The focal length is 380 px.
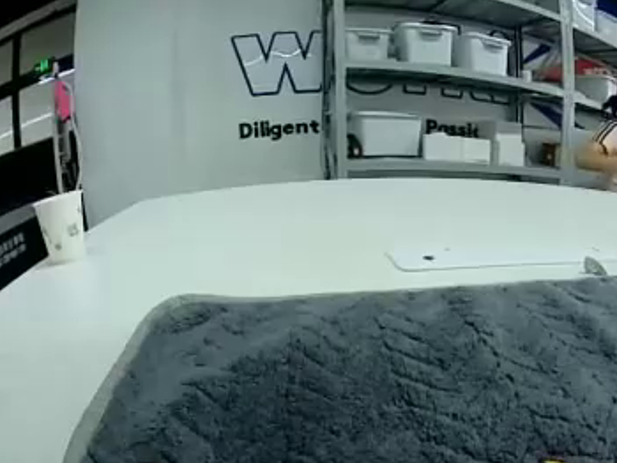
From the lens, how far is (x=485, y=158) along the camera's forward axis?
7.489 ft

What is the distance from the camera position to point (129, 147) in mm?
2321

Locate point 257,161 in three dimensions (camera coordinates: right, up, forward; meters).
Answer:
(-0.351, 0.484, 2.524)

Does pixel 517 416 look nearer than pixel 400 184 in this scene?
Yes

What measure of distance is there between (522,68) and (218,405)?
3236 millimetres

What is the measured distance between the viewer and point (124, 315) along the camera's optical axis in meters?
0.252

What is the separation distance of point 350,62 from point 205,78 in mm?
1025

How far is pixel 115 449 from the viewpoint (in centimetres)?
10.9

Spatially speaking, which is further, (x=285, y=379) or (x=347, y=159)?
(x=347, y=159)

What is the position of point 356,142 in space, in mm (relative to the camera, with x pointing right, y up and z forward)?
(281, 555, 2248)

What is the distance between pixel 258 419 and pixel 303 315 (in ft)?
0.270

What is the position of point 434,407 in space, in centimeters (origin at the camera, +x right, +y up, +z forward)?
(4.9, -6.8, 12.9)

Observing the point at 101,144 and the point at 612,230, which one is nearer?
the point at 612,230

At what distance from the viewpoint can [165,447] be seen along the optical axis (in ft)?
0.362

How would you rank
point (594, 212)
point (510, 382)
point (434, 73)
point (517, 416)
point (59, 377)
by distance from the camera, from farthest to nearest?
1. point (434, 73)
2. point (594, 212)
3. point (59, 377)
4. point (510, 382)
5. point (517, 416)

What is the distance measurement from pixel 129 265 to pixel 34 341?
155 millimetres

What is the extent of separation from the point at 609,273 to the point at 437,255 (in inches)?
7.19

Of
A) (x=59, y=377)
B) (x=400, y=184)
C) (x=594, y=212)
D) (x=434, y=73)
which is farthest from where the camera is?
(x=434, y=73)

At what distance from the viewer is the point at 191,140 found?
95.19 inches

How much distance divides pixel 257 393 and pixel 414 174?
8.526ft

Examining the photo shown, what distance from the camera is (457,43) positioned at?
6.363ft

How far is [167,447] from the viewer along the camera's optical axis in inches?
4.36

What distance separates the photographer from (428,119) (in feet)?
8.363
